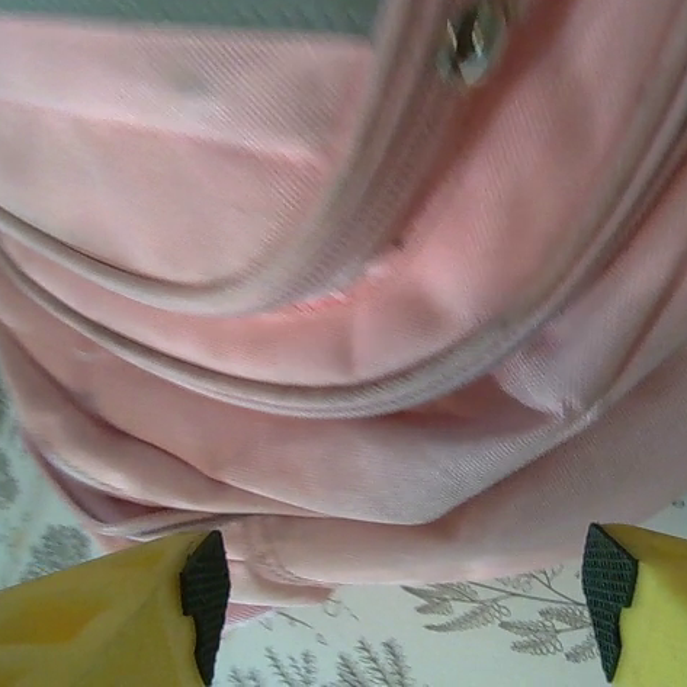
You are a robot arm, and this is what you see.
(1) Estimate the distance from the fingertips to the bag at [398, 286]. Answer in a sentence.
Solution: The Euclidean distance from the gripper fingertips to the bag is 4.9 cm.
